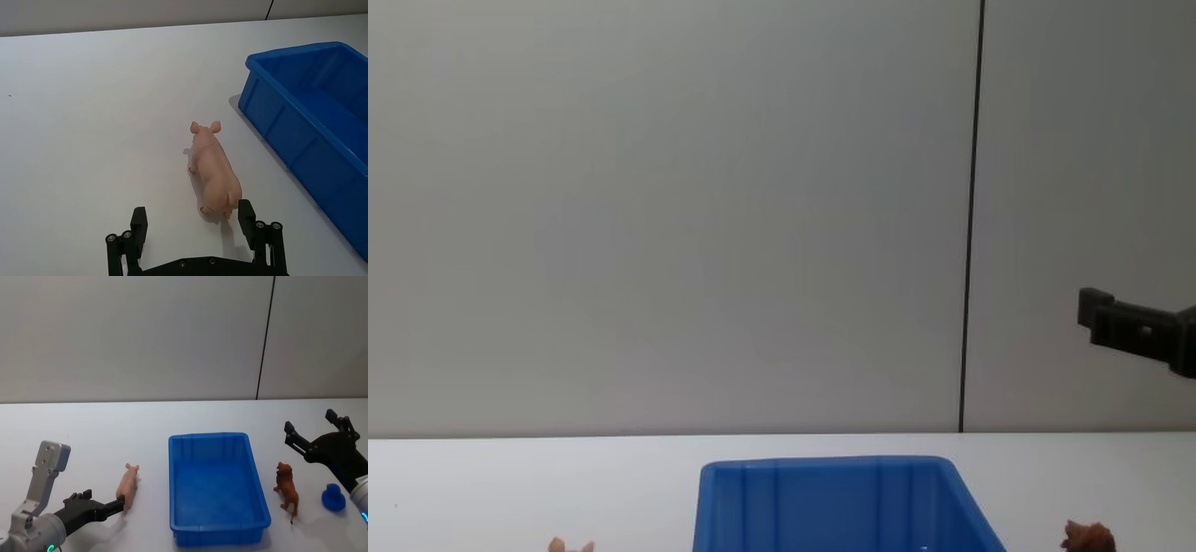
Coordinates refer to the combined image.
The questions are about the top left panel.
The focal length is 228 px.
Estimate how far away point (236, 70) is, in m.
0.367
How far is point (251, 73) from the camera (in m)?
0.261
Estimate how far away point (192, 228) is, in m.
0.198
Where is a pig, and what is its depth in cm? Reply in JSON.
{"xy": [214, 173], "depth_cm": 18.9}
